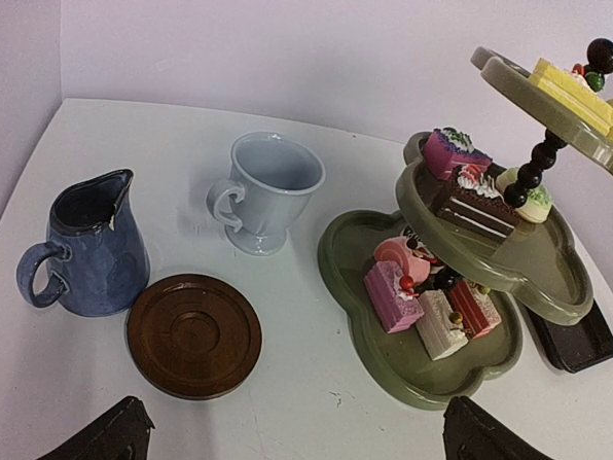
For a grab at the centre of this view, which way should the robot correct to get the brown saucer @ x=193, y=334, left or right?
Left.
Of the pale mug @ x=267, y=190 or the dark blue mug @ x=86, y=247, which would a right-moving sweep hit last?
The pale mug.
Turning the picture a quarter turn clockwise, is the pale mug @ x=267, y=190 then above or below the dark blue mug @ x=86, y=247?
Below.
